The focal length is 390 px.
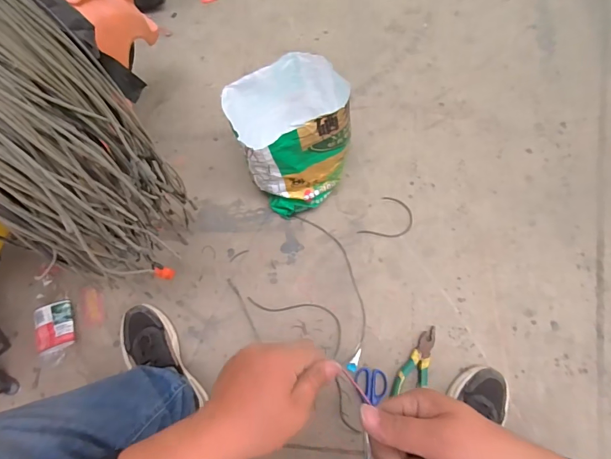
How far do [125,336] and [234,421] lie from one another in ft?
1.90

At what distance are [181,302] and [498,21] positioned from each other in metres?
1.17

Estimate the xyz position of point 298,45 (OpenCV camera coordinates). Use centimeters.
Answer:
(-2.1, -52.0, 112.0)

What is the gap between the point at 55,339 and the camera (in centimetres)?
74.9

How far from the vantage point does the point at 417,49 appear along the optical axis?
1.14m

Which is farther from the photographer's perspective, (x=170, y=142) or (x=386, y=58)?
(x=386, y=58)

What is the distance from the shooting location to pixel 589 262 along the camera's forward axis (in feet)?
3.05

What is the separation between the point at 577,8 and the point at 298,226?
1.15m

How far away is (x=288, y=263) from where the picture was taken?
2.864ft

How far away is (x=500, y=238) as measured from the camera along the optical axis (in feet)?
3.05

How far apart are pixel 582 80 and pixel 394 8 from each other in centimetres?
56.8

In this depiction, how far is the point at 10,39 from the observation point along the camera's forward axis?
35.0 centimetres

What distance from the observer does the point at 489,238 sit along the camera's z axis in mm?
926

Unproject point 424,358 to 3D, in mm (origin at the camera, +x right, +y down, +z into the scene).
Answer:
(239, 260, 793)

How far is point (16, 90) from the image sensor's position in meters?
0.35

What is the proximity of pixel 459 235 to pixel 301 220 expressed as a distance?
1.203ft

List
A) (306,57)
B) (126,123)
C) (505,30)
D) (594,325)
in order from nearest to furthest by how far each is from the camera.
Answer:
(126,123) < (306,57) < (594,325) < (505,30)

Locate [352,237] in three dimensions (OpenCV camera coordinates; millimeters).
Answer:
(107, 20, 900)

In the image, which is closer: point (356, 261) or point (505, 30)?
point (356, 261)

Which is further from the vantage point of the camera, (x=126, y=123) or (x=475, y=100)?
(x=475, y=100)

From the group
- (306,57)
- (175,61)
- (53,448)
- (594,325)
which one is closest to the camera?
(53,448)

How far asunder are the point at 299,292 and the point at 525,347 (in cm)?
48.4

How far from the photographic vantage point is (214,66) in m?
1.07
